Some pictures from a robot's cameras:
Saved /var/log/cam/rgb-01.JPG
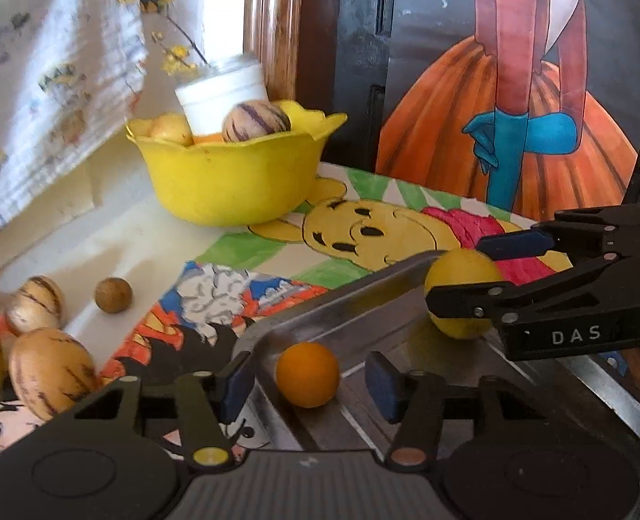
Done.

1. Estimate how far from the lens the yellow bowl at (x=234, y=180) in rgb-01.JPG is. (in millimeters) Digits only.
262
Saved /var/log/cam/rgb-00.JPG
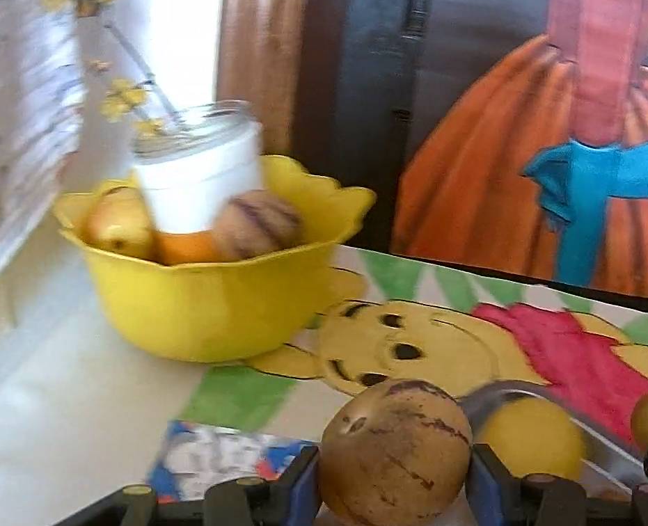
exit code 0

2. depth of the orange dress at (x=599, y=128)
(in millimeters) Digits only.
612
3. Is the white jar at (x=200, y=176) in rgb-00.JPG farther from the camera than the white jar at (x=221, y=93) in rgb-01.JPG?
Yes.
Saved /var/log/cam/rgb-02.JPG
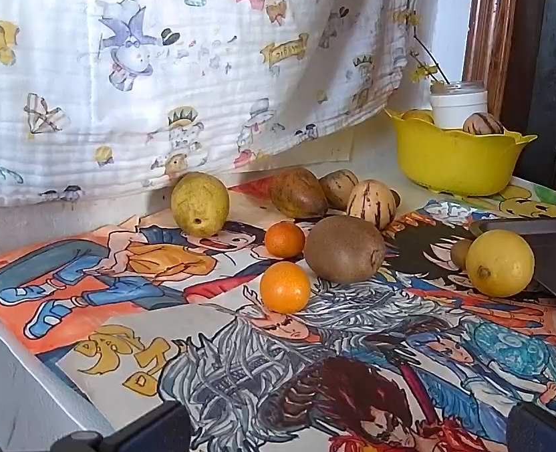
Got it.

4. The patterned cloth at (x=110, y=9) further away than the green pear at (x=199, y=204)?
No.
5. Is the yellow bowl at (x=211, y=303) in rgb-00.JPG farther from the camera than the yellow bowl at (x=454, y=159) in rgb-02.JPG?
No.
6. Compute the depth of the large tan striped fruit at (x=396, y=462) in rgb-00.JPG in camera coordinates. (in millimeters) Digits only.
126
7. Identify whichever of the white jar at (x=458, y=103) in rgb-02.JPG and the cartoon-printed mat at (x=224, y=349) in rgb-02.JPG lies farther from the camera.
white jar
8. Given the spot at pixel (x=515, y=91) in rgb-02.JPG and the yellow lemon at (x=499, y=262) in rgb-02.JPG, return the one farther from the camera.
spot at pixel (x=515, y=91) in rgb-02.JPG
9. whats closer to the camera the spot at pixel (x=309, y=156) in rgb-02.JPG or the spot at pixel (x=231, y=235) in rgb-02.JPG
spot at pixel (x=231, y=235) in rgb-02.JPG
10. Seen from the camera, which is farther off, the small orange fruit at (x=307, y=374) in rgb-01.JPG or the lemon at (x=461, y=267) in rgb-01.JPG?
lemon
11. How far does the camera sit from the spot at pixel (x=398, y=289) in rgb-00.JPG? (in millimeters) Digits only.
454
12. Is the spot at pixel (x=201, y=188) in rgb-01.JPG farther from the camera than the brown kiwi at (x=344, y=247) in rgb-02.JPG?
No.
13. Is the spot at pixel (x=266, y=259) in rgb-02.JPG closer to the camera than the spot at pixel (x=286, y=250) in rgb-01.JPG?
No.
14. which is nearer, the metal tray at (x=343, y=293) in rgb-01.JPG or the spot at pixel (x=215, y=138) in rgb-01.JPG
metal tray at (x=343, y=293) in rgb-01.JPG
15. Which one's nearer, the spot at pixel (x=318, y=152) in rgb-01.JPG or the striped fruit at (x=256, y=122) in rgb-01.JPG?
striped fruit at (x=256, y=122) in rgb-01.JPG
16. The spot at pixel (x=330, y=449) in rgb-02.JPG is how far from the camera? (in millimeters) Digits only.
188
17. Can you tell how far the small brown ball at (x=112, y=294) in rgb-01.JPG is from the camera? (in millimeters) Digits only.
206
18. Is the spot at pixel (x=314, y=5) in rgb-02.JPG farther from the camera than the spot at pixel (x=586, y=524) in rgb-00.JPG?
Yes.
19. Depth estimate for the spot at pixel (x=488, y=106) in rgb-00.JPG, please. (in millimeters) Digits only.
631
